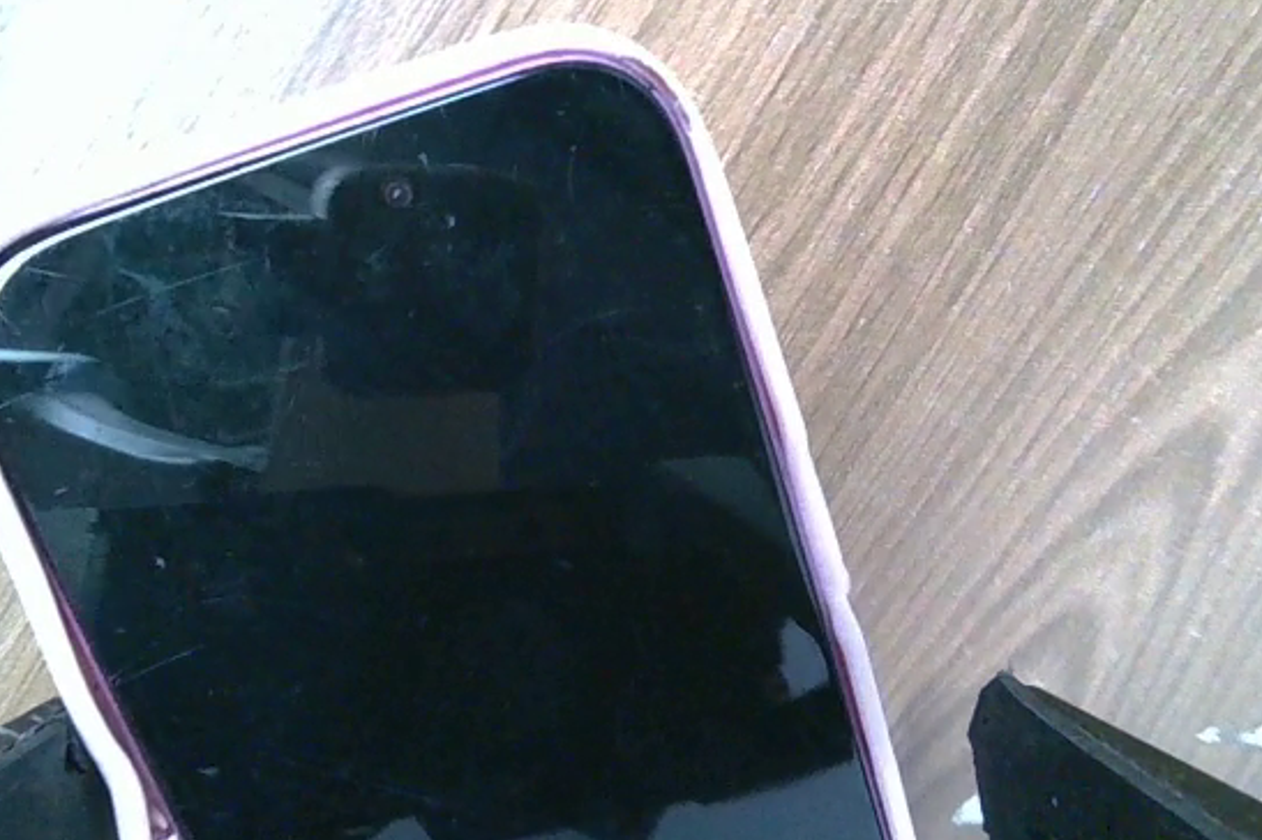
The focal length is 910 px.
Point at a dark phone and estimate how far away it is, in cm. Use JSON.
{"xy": [377, 430], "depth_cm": 8.8}
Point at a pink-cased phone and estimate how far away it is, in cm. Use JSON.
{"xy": [499, 58], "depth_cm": 8.8}
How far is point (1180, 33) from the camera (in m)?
0.109
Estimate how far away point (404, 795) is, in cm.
9.6
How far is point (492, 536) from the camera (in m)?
0.093
